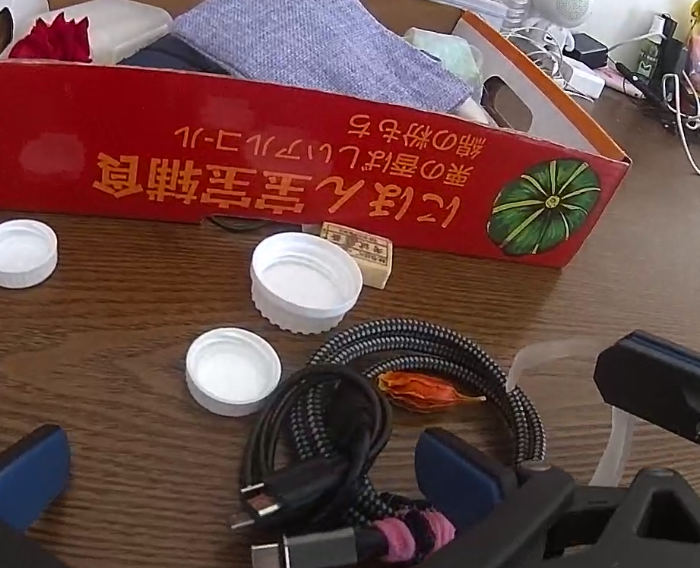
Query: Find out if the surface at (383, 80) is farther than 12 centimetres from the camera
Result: yes
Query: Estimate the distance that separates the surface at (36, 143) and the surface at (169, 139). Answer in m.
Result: approximately 0.052 metres
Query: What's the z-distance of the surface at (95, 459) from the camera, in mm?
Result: approximately 146 millimetres
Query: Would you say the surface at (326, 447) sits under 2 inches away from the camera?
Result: no
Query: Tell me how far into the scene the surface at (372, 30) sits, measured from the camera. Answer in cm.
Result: approximately 29.2 centimetres
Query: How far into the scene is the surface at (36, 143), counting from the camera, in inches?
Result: approximately 7.3 inches
